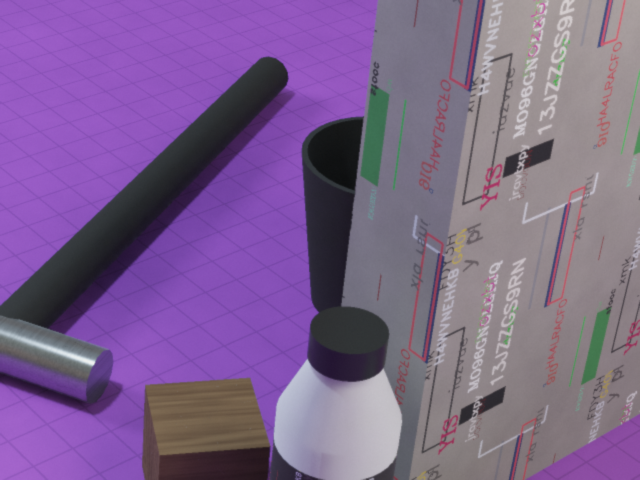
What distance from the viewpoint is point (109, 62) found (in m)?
1.047

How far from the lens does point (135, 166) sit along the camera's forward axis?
3.082ft

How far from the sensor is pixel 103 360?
2.458ft

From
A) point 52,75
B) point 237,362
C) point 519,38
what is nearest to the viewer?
point 519,38

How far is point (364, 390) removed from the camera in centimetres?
59.6

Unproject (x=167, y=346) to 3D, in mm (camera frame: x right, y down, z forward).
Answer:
(-76, 53, 796)

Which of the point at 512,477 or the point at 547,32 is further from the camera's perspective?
the point at 512,477

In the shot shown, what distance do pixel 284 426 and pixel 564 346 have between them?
154 mm

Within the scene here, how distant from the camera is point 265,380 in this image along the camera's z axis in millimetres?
781

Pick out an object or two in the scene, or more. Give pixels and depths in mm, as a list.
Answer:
- cube (204,431): 672 mm

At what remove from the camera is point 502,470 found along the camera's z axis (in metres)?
0.716

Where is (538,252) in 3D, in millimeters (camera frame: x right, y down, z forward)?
(89, 5, 647)

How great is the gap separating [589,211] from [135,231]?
287mm

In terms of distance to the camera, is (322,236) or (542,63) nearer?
(542,63)

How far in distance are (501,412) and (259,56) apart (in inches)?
17.67

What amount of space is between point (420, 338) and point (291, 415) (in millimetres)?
63

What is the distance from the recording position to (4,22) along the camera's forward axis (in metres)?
1.082

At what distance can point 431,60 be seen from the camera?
1.889 feet
